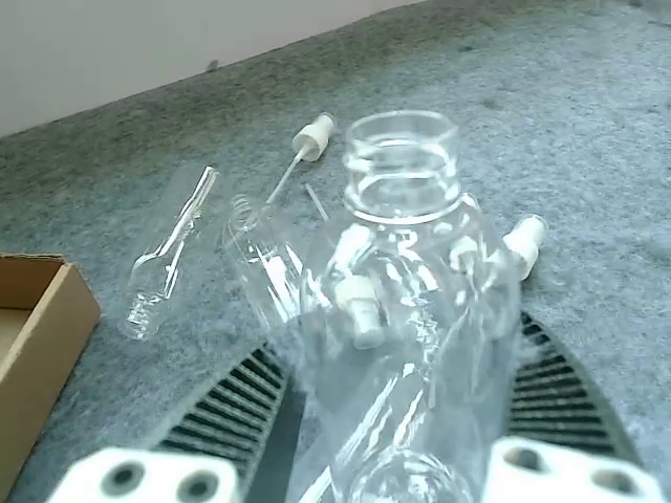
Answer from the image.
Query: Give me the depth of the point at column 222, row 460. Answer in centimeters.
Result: 8
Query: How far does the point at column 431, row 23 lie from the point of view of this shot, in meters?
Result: 0.52
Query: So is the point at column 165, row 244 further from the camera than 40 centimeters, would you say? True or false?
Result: false
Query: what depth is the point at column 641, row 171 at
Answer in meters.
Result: 0.33
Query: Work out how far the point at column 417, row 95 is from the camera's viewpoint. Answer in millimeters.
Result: 417
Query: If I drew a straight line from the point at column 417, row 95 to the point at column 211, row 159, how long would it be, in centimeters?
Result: 19
